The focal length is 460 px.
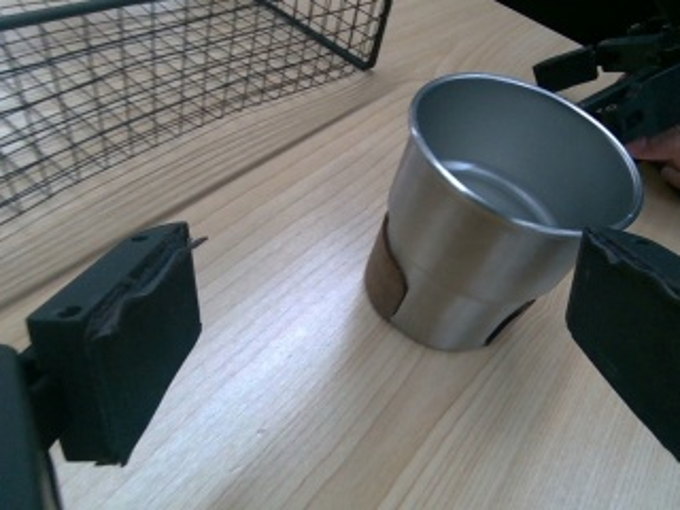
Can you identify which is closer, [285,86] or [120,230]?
[120,230]

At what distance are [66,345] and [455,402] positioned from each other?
145 mm

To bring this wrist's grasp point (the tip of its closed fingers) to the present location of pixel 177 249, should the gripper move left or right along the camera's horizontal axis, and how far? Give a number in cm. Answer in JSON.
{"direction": "left", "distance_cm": 4.1}

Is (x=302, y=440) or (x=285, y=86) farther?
(x=285, y=86)

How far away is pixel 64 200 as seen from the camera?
0.670ft

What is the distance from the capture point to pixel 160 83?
10.37 inches

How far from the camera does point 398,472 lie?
6.20 inches

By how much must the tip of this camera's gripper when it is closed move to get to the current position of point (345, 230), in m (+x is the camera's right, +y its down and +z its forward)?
(-0.006, -0.007, 0.114)

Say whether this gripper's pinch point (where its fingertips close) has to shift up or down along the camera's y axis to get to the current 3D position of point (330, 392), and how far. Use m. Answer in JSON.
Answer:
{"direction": "down", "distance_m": 0.055}

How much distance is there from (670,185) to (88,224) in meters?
0.340

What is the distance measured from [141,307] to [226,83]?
22.8 cm

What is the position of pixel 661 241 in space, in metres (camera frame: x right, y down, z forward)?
(0.187, -0.008, 0.260)

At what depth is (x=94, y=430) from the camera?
7.0 cm

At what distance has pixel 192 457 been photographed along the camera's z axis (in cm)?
15.0

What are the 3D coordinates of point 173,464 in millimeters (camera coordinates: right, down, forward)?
(-53, 67, 148)

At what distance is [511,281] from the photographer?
14.3 cm

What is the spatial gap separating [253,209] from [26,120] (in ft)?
0.395

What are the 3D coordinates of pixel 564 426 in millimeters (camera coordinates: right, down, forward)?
(88, 67, 177)

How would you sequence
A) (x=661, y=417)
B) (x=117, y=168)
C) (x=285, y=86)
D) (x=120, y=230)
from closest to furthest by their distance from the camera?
(x=661, y=417), (x=120, y=230), (x=117, y=168), (x=285, y=86)

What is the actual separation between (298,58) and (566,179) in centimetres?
20.4

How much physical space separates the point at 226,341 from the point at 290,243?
55 mm

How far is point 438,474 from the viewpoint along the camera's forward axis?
159 millimetres

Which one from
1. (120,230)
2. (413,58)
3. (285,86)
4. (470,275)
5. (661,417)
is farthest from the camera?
(413,58)

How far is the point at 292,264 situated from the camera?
8.04 inches

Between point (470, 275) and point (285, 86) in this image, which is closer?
point (470, 275)

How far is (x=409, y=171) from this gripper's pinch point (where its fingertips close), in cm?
4.3

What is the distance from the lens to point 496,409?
0.582ft
